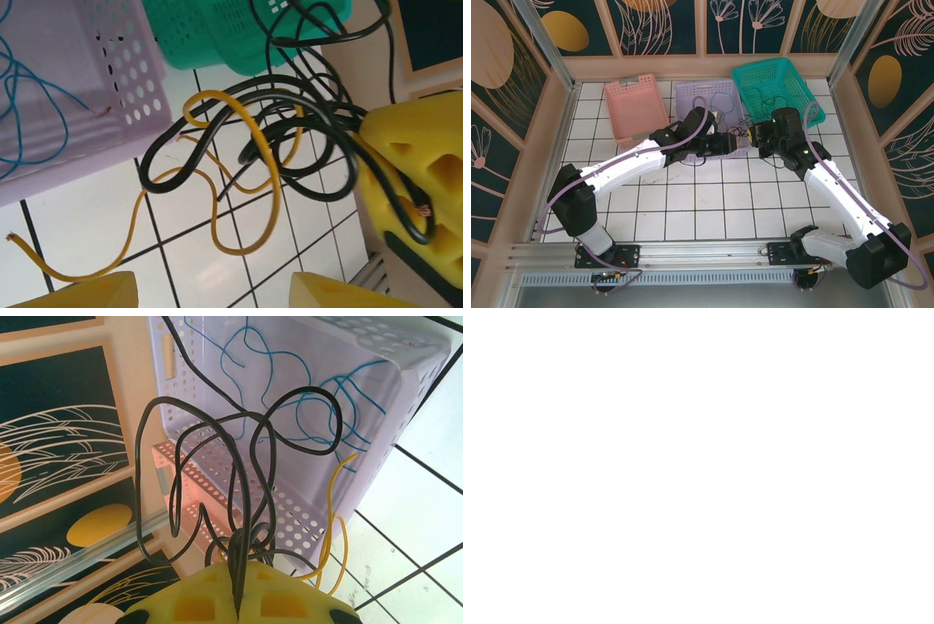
**Side of the purple basket at pixel (x=116, y=76) with respect to the end effector: left or right?**
left

**Would the gripper still be short of the purple basket at pixel (x=116, y=76) after advancing 14 cm in the direction it points?**
Yes.

**Work out whether, in its camera frame, the gripper shifts up or down to point straight at the purple basket at pixel (x=116, y=76).**
up

